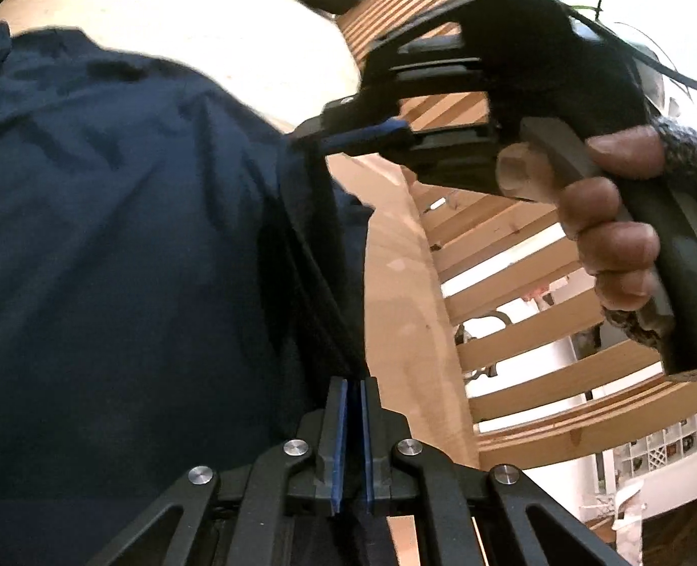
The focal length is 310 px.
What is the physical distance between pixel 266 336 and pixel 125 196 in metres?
0.097

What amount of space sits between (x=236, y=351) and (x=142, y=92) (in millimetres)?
160

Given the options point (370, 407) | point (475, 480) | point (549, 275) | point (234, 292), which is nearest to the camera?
point (475, 480)

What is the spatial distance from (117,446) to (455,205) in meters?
0.326

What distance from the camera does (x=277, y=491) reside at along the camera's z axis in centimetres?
5.7

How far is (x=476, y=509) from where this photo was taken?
2.23 inches

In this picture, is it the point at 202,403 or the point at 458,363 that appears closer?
the point at 202,403

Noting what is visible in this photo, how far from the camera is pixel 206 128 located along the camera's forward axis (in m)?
0.161

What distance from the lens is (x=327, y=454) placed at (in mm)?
73

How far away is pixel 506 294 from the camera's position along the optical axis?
0.239 meters

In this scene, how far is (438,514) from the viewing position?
4.8 centimetres

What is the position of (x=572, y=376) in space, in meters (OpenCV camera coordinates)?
(0.170, 0.068, 0.183)

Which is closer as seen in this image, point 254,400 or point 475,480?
point 475,480

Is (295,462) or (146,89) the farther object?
(146,89)

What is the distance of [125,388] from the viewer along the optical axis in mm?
90

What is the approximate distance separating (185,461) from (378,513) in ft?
0.256

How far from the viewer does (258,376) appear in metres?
0.128

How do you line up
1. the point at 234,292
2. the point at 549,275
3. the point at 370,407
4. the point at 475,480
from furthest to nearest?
1. the point at 549,275
2. the point at 234,292
3. the point at 370,407
4. the point at 475,480

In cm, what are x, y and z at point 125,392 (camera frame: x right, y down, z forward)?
(-8.5, 3.9, 9.0)

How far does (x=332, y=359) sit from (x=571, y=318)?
185 mm

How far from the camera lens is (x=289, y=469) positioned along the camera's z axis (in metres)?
0.067

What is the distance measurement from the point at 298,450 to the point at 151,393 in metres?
0.066

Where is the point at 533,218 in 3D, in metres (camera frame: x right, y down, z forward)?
(0.163, -0.060, 0.238)
